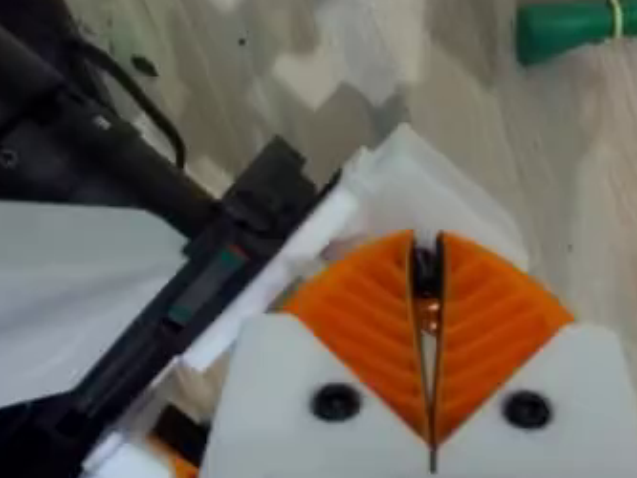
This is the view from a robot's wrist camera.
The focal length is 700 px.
- the vegetable located at x=626, y=16 camera range: 30.6 centimetres.
- the surface at x=52, y=79 z-depth: 20.9 centimetres.
- depth of the surface at x=297, y=238: 18.4 centimetres.
- the surface at x=134, y=272 to the vegetable located at x=626, y=16 straight line: 25.0 centimetres.
- dist the surface at x=595, y=121 to the surface at x=326, y=295: 24.5 centimetres.
- d(the surface at x=297, y=238, the surface at x=628, y=123): 23.6 centimetres.
- more distant: the surface at x=569, y=413 or the surface at x=326, y=295: The surface at x=326, y=295.
- camera depth of the surface at x=134, y=272: 18.2 centimetres.
